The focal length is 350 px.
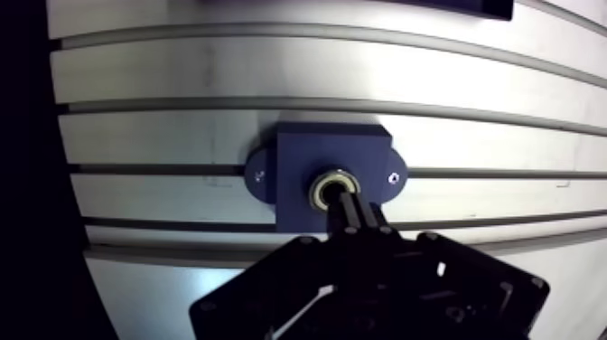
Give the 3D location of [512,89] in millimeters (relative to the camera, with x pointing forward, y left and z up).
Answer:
(229, -177, 67)

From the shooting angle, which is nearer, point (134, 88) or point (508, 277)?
point (508, 277)

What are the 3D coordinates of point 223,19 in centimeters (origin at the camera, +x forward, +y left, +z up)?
(20.3, 4.3, 9.8)

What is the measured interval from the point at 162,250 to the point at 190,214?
0.048m

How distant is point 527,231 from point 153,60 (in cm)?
37.3

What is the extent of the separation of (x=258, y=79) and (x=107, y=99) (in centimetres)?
11.1

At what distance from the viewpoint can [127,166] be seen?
0.250 metres

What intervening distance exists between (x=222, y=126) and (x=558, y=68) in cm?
28.9

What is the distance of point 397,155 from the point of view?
24.2cm

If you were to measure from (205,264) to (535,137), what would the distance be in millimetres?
305

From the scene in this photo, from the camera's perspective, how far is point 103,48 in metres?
0.204

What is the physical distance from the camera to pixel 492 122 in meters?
0.242

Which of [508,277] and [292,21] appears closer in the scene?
[508,277]

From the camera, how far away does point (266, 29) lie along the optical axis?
0.698 feet

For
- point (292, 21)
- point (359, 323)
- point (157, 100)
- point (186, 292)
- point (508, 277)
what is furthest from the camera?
point (186, 292)

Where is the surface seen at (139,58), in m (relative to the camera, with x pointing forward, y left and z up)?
(0.210, 0.102, 0.078)

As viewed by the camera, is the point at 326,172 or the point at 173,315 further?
the point at 173,315

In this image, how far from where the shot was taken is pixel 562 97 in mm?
232

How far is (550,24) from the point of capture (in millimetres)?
205

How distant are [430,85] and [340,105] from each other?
0.222ft

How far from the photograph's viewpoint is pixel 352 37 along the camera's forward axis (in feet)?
0.714

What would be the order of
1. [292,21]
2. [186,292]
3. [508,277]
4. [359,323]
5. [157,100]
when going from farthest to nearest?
[186,292]
[157,100]
[292,21]
[508,277]
[359,323]

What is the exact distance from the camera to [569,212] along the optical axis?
0.943 feet
